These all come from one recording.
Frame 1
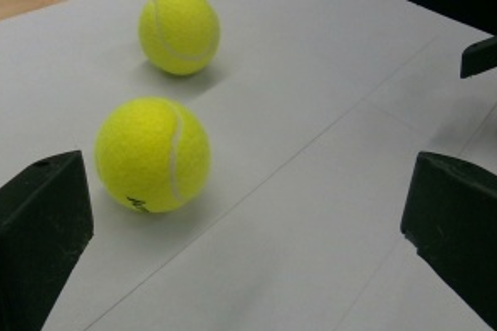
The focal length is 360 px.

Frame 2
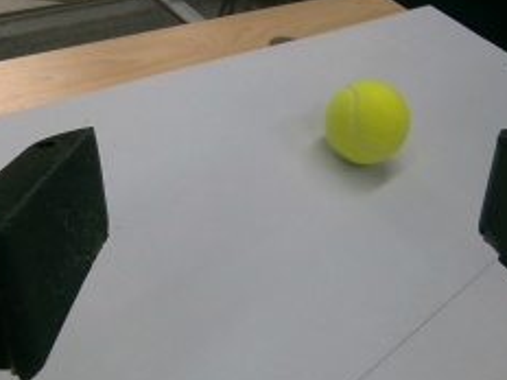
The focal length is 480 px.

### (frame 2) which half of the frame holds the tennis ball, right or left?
right

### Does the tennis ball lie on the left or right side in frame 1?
left

